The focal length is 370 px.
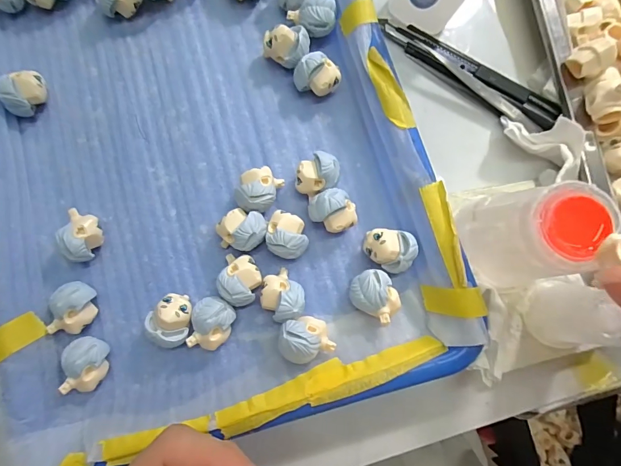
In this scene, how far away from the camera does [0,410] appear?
0.172 metres

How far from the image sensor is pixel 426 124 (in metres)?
0.249

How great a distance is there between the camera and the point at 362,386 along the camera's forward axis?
0.191 m

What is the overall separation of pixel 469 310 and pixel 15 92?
0.285 metres

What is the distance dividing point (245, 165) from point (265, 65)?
69mm

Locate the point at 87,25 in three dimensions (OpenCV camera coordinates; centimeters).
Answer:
(-15.0, -14.0, 23.4)

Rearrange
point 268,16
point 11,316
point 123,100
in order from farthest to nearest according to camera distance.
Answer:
point 268,16 > point 123,100 > point 11,316

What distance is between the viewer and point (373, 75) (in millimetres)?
218

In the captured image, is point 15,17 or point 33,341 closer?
point 33,341

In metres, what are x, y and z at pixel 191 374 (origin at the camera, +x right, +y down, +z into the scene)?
(-0.067, 0.080, 0.201)

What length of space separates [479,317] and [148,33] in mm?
265

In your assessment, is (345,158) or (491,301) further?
(345,158)

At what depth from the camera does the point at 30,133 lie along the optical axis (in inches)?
8.56

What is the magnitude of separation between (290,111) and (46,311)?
0.611 feet

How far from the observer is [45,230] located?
8.07 inches

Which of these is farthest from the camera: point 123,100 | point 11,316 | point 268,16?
point 268,16

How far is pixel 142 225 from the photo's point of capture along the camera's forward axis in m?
0.213

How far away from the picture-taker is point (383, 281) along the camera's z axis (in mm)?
205

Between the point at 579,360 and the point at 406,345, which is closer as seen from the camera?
the point at 406,345

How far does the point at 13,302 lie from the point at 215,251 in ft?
0.360

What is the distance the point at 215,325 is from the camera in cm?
19.1

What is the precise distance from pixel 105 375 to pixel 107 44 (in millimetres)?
209

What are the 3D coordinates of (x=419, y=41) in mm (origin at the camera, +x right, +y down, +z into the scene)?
(70, -125, 251)
